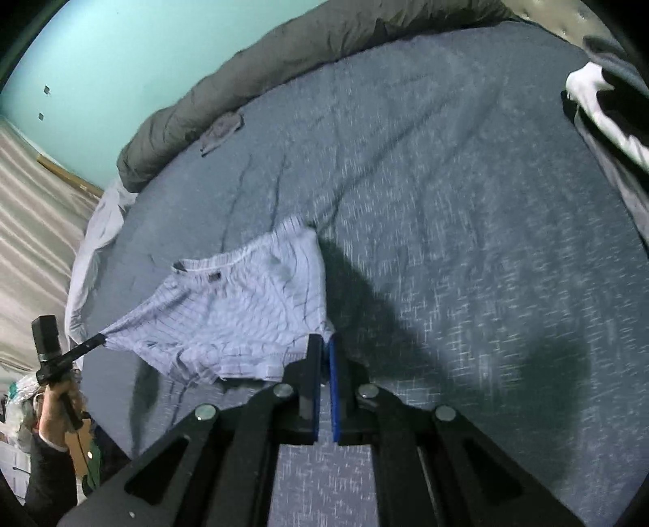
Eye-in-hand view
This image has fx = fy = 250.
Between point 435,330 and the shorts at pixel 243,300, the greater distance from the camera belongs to the shorts at pixel 243,300.
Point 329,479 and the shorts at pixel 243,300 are 24cm apart.
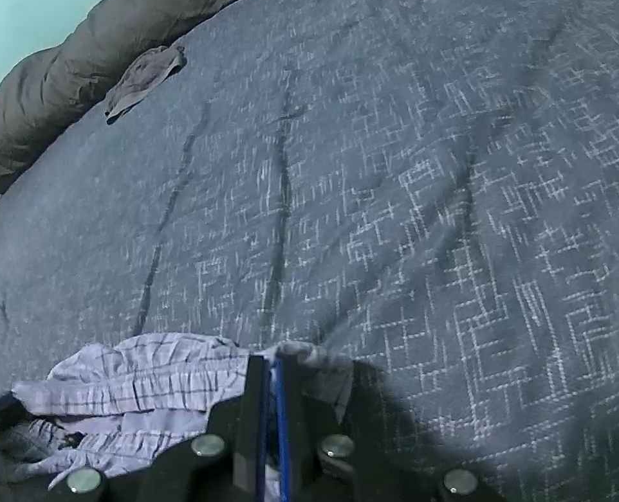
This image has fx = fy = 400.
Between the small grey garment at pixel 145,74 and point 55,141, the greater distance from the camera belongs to point 55,141.
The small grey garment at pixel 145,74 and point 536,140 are 63cm apart.
